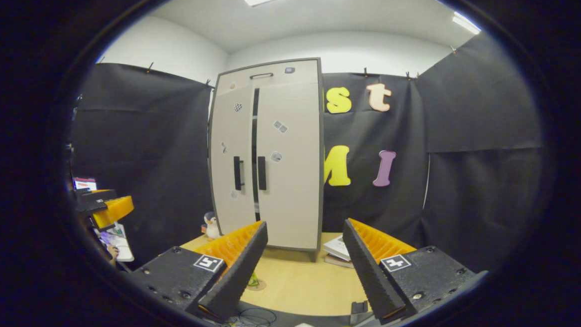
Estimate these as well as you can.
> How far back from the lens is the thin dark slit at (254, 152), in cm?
Maybe 64.3 cm.
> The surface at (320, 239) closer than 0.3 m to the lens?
Nope
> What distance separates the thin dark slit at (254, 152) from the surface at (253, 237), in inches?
Roughly 21.7 in.
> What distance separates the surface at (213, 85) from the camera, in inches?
Depth: 55.9 in.
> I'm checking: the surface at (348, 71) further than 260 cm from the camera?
Nope
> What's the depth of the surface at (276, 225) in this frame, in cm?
Its depth is about 63.9 cm.
